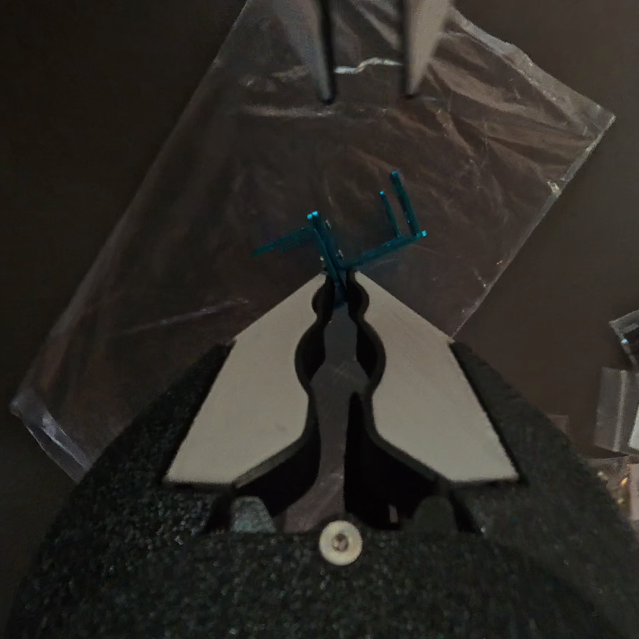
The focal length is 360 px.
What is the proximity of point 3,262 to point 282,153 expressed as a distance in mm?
159

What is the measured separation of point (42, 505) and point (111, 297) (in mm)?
127

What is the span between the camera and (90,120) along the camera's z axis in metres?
0.190

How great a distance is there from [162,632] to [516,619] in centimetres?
4.3

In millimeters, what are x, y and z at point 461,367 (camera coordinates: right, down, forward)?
(35, 11, 85)

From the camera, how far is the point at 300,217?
184mm

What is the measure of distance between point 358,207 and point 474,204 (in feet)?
0.189

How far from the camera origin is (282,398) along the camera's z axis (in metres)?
0.080

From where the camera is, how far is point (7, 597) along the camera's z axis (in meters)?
0.230

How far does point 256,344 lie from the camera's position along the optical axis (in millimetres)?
97

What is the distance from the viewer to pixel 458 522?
0.060m

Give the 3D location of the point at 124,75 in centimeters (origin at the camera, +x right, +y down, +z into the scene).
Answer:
(-9.6, -12.2, 18.5)

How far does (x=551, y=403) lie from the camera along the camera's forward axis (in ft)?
0.594

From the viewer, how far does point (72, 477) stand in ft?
0.706

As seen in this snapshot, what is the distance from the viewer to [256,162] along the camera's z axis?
0.183 metres

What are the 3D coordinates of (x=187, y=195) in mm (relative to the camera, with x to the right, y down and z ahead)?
(-66, -64, 189)
